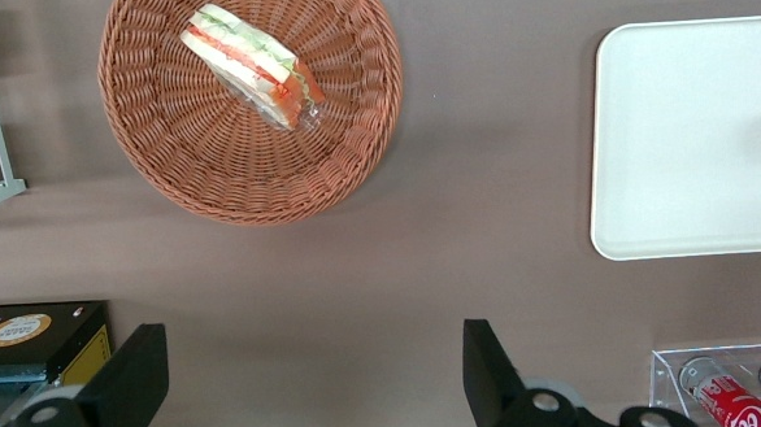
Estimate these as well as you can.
For the sandwich versus the basket @ [164, 131] in the camera frame, the vertical direction is up.
Side of the basket @ [164, 131] the gripper is on (as seen in the image): right
In order to be centred horizontally, the sandwich would have to be shifted to the right.
